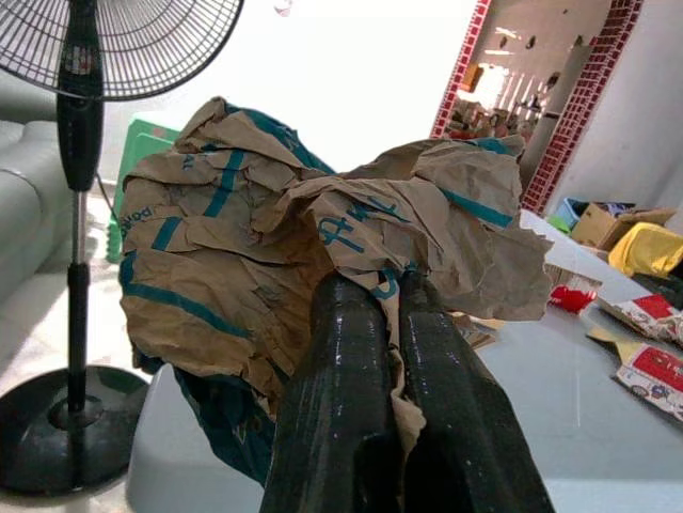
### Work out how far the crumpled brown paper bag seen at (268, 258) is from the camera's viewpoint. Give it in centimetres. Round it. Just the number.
12

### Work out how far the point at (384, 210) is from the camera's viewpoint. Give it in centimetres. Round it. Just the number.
10

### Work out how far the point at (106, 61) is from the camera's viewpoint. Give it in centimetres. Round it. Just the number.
65

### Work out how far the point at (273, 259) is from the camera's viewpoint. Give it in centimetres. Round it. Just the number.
12

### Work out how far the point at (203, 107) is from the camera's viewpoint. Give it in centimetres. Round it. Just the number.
14

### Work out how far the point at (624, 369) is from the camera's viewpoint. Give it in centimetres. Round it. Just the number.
43

